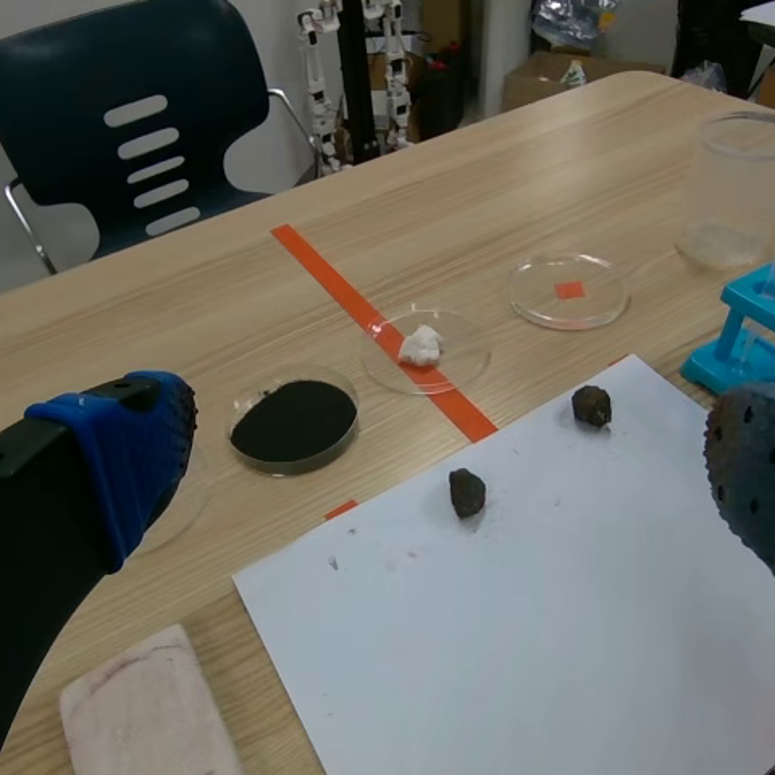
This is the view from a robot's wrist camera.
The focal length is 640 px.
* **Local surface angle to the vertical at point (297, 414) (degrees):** 87
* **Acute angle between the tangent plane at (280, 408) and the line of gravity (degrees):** 87
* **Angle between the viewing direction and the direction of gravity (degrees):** 46
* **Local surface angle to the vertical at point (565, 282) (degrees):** 89
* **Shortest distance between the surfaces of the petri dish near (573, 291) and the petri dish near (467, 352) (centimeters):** 3.6
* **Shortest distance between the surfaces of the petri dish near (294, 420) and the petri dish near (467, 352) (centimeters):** 1.9
